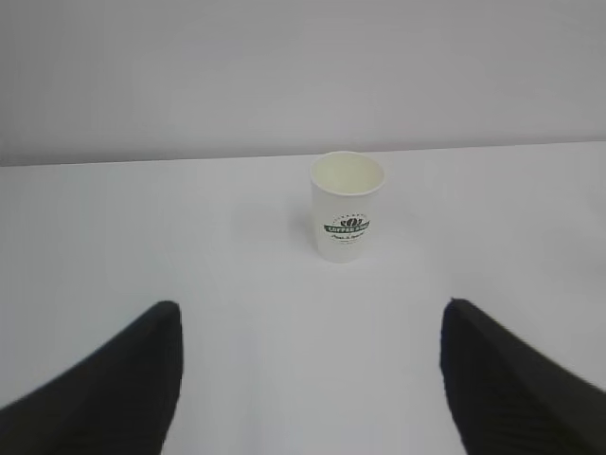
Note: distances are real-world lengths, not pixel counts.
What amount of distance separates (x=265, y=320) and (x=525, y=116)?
579 mm

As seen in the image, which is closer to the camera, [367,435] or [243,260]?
[367,435]

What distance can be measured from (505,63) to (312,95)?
0.298 meters

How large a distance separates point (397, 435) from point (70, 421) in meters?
0.400

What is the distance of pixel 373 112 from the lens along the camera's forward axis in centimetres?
75.5

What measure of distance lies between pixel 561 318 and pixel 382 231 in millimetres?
227

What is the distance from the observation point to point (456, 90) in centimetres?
74.4

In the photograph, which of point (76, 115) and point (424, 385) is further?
point (76, 115)

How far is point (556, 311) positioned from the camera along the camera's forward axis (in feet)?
1.734

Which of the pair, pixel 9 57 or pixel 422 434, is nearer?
pixel 422 434

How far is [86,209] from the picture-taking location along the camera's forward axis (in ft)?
2.101

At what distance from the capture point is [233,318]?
0.506 m

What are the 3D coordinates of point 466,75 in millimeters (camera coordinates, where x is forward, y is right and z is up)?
(727, 253, 212)

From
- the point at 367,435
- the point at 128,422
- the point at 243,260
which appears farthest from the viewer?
the point at 243,260

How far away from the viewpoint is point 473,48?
696mm

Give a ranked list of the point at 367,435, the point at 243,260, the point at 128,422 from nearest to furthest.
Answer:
1. the point at 128,422
2. the point at 367,435
3. the point at 243,260

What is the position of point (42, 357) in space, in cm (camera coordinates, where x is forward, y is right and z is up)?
(46.2, -25.6, -14.3)

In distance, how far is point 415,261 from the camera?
1.918ft

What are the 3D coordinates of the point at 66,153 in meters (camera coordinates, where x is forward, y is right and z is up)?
(0.748, -0.377, 0.094)

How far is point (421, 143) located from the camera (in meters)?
0.811

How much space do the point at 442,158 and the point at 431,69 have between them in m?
0.145

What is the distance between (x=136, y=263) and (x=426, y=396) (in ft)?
1.171

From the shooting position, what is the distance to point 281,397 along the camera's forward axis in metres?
0.438
